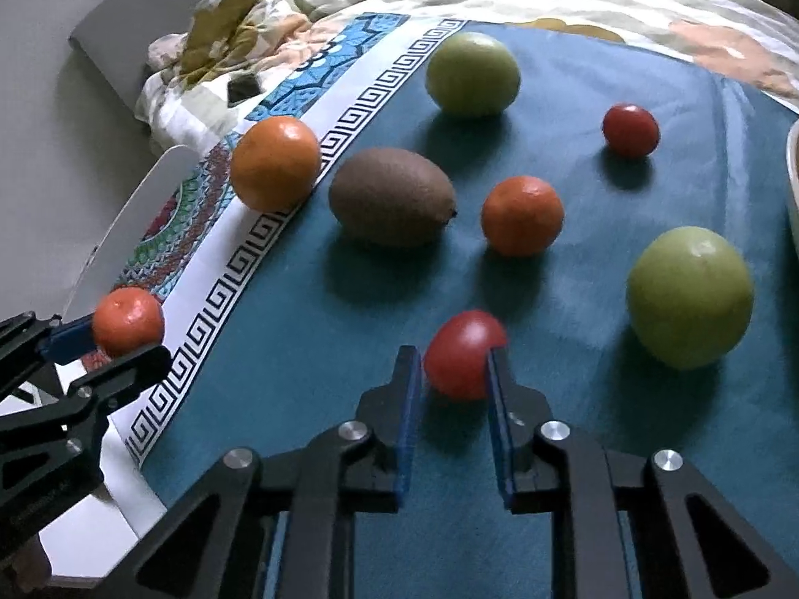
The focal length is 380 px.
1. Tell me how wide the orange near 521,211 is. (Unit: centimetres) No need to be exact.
3 cm
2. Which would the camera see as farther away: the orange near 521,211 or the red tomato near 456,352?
the orange
